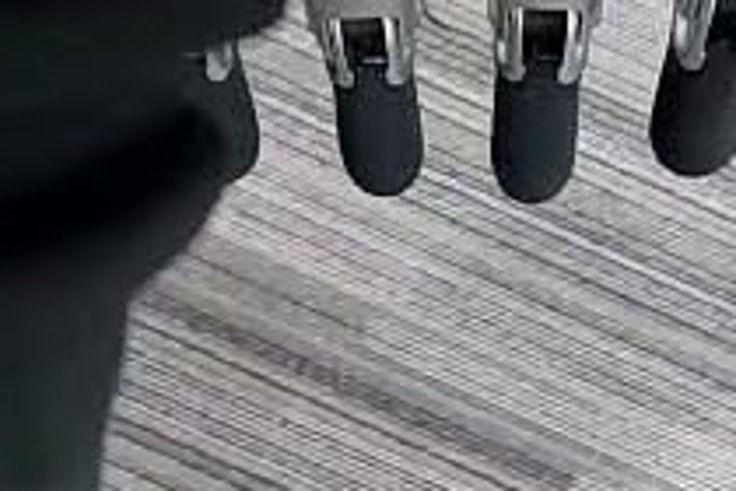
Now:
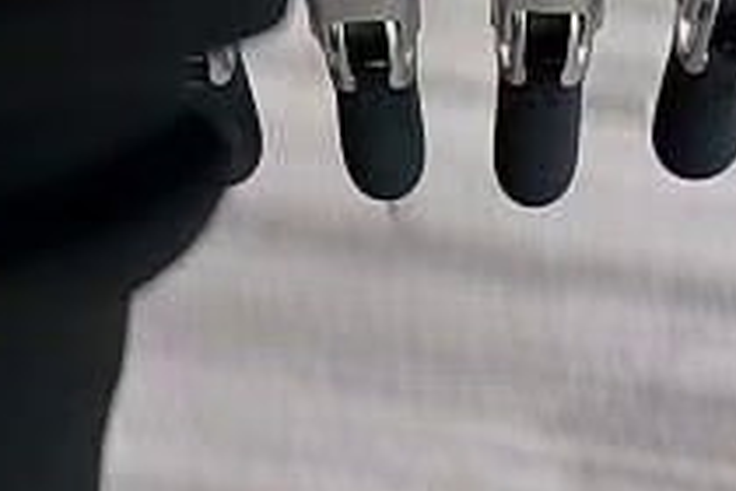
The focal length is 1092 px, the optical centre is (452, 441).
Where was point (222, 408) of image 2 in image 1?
hidden
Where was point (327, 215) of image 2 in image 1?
out of view
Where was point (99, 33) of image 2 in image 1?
on the gripper
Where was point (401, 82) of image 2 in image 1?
on the gripper
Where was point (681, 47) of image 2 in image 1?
on the gripper
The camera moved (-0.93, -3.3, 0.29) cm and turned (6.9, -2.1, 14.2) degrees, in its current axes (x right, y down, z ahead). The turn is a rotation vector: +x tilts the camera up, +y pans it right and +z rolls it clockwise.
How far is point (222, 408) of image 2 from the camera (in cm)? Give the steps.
Match in image 1: hidden, so can't triangulate
Depth ≈ 60.7 cm
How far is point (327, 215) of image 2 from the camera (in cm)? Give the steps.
Match in image 1: out of view, so can't triangulate
Depth ≈ 64.6 cm
